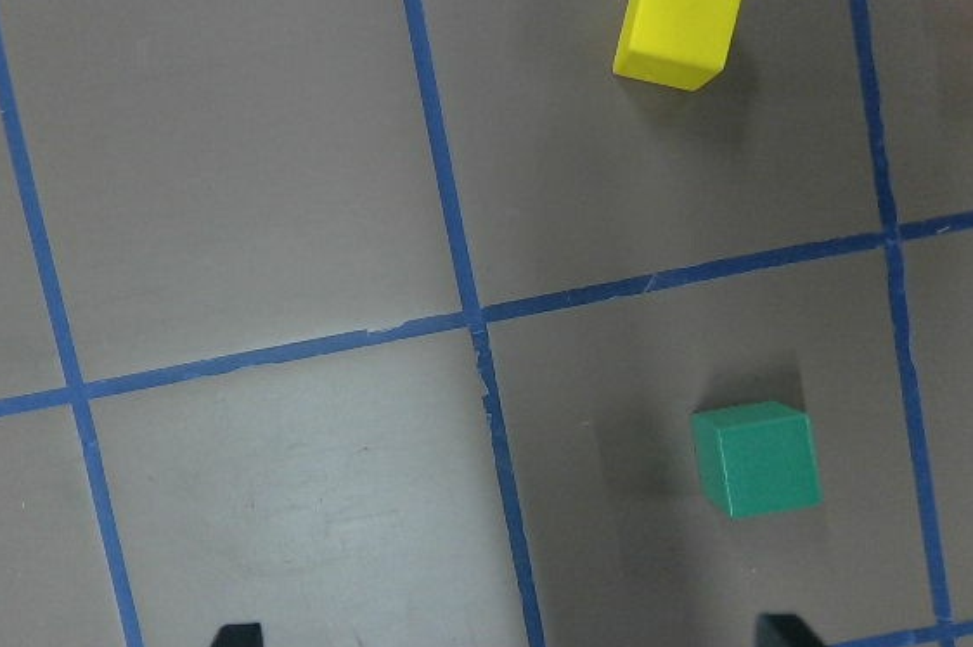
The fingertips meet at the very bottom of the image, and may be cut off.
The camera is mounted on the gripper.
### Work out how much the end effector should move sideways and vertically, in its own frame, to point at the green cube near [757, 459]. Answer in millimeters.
152 millimeters right and 30 millimeters down

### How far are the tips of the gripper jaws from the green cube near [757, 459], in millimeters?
304 millimeters

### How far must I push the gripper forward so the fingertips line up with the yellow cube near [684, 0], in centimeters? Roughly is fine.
26 centimeters

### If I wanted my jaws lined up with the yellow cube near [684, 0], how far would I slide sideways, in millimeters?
106 millimeters right

